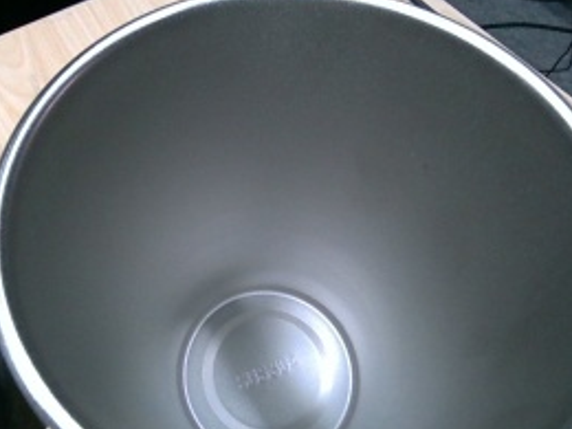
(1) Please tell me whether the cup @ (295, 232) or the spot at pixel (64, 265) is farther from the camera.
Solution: the cup @ (295, 232)
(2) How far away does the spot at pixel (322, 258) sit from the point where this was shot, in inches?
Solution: 4.9 inches
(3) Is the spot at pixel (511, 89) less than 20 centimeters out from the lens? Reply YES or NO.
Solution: YES
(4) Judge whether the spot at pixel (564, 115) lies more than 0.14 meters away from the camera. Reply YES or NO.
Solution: NO
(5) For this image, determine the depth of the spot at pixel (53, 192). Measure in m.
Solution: 0.074 meters
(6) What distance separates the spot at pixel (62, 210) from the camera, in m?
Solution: 0.077 meters
